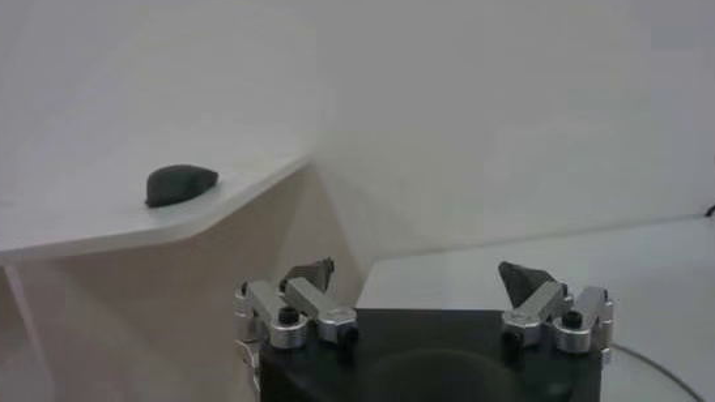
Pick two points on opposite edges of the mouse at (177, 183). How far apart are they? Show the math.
Actual size ≈ 8.3 cm
Edges: (147, 189), (217, 177)
Apparent size = √((217 - 147)² + (189 - 177)²) = 71 px
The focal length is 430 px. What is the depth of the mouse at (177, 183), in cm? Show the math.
Distance = focal length × actual size / apparent size = 430 × 8.3 / 71 = 50.3 cm
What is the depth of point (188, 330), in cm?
82.2
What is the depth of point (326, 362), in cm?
14.1
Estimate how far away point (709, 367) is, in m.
0.38
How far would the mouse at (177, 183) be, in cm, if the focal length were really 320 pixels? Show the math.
Distance = focal length × actual size / apparent size = 320 × 8.3 / 71 = 37.4 cm
